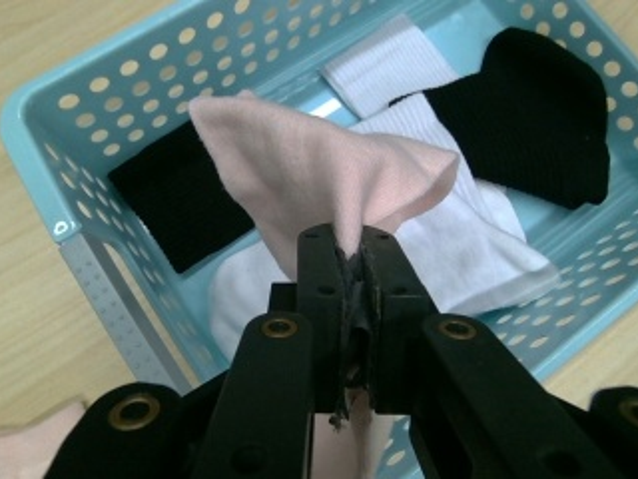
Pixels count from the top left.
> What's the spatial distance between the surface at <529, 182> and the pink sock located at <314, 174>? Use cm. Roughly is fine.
17 centimeters
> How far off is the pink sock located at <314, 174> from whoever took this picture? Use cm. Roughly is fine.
13 centimeters
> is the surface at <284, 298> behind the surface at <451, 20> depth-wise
No
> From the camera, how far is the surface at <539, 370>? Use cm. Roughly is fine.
16 centimeters
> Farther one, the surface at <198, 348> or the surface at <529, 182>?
The surface at <529, 182>
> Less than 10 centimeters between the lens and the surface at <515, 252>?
No
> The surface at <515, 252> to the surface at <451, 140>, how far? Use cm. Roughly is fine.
7 centimeters
